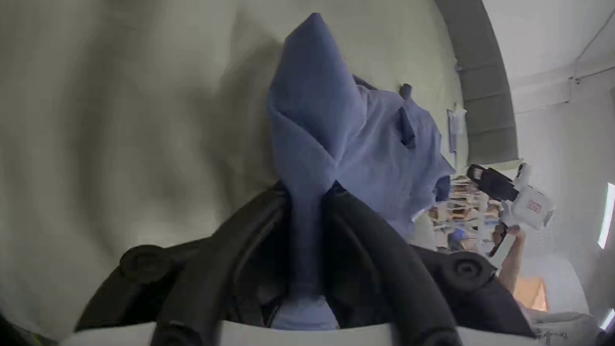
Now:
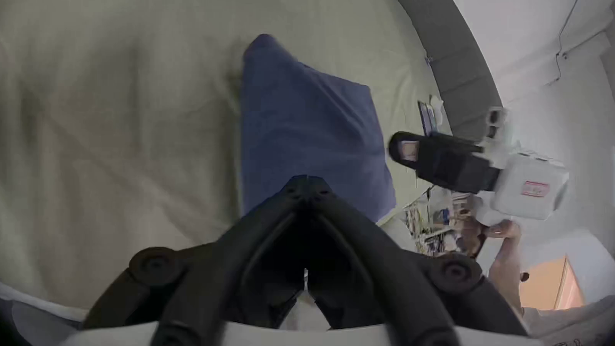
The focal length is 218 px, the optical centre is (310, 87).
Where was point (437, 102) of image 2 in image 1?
[461, 111]
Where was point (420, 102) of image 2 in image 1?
[448, 110]
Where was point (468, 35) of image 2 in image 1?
[497, 51]
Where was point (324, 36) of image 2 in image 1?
[401, 55]
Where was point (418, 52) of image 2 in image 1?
[450, 60]
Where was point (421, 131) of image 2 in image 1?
[446, 137]
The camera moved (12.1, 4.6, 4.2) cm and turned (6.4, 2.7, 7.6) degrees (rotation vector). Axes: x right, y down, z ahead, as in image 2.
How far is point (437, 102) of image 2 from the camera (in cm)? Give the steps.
In image 1: (461, 111)
Lens distortion: too large to triangulate
Estimated depth ≈ 81.1 cm
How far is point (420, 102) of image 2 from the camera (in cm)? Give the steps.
In image 1: (448, 110)
Lens distortion: too large to triangulate
Estimated depth ≈ 69.0 cm
